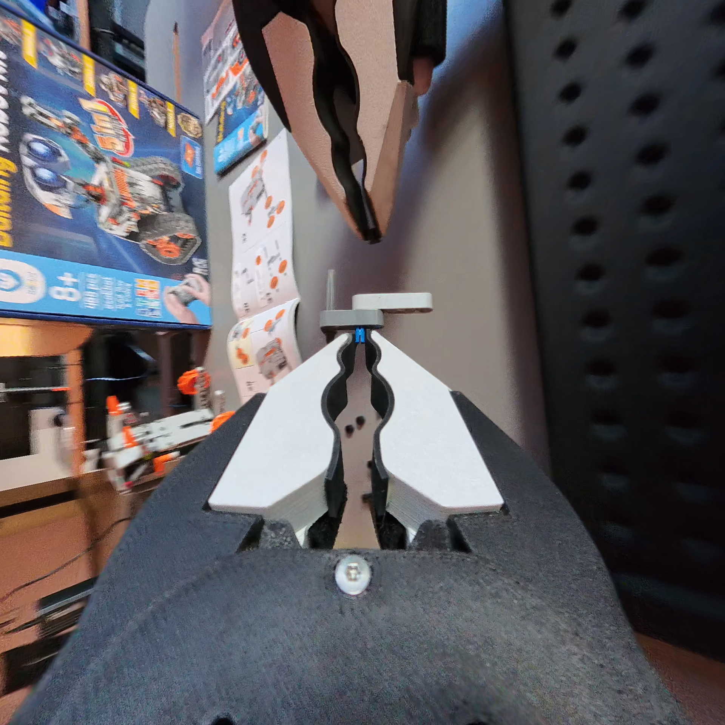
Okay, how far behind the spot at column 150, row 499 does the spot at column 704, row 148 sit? 4.9 cm
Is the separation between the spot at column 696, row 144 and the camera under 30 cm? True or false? True
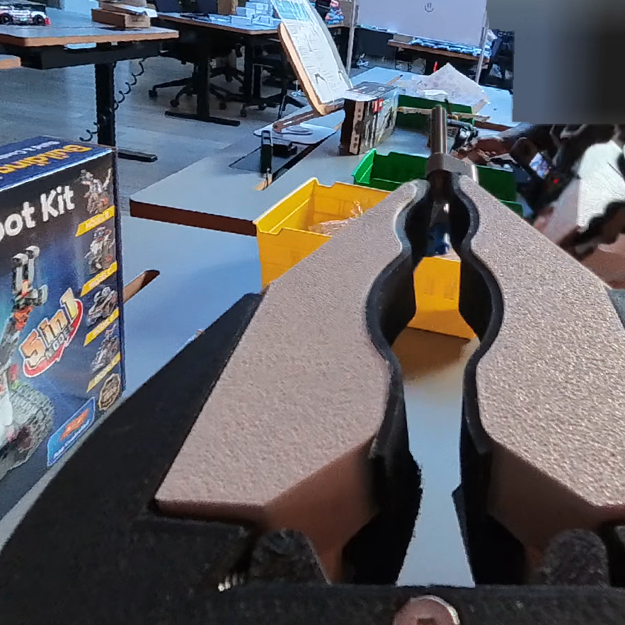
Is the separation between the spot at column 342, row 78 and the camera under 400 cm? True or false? True
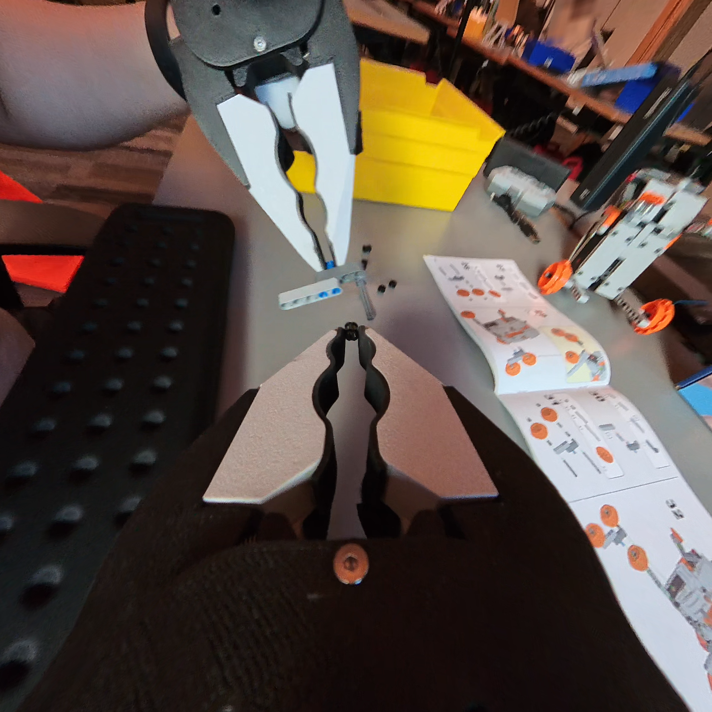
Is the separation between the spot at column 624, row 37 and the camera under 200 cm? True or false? False
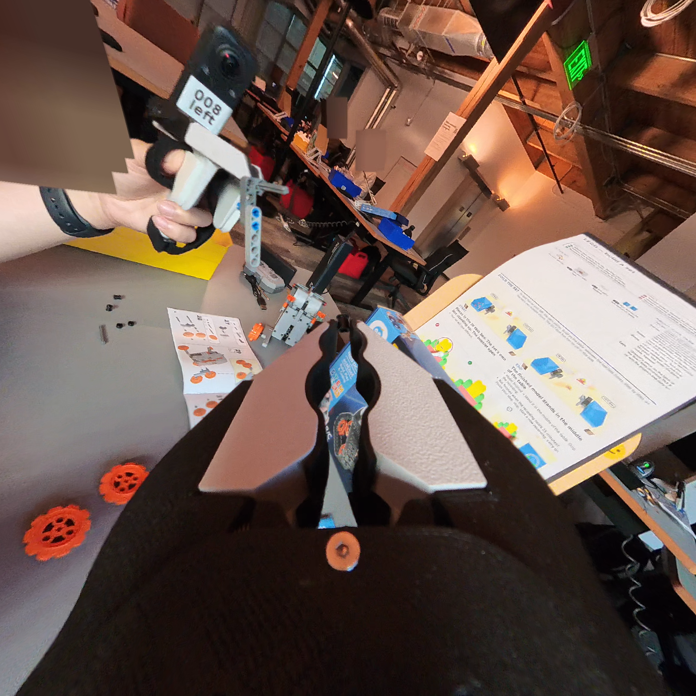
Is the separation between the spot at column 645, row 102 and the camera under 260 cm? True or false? False
